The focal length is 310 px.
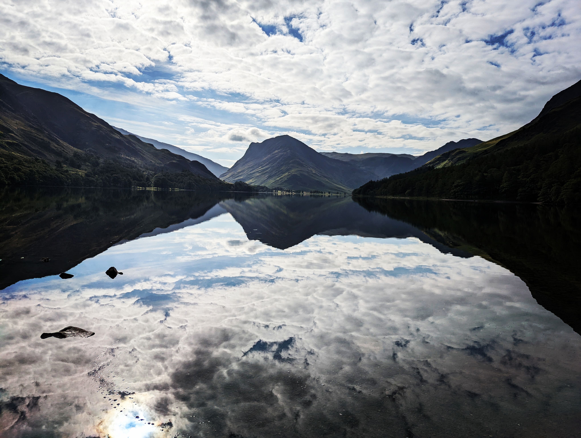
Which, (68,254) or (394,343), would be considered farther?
(68,254)

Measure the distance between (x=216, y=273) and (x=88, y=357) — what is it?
1282cm

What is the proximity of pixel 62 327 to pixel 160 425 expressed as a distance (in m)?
8.94

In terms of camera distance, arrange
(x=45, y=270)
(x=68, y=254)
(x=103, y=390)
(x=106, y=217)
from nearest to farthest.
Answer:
(x=103, y=390) → (x=45, y=270) → (x=68, y=254) → (x=106, y=217)

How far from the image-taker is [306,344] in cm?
1272

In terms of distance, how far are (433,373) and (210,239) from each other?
32707 mm

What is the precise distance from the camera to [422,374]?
414 inches

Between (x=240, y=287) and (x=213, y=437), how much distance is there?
42.8 ft

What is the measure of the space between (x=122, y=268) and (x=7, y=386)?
51.7ft

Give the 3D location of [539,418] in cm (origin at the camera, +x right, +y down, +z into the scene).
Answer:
(678, 543, 840)

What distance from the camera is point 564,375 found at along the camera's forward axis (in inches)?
420

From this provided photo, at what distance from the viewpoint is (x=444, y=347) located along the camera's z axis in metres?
12.7

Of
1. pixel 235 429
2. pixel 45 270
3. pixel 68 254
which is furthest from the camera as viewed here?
pixel 68 254

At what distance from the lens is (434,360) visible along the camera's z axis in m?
11.5

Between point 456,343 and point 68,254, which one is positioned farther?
point 68,254

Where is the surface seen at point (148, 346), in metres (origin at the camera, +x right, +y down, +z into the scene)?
(-5.60, 4.99, 12.12)

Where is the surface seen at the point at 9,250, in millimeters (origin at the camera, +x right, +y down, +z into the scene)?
(-24700, 2726, 27156)

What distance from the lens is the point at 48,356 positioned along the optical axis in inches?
443

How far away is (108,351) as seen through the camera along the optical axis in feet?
38.2

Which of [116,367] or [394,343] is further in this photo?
[394,343]

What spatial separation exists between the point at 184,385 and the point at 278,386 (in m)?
2.90

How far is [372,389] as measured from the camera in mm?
9609

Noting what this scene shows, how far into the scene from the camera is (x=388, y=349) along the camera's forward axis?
12.4 metres
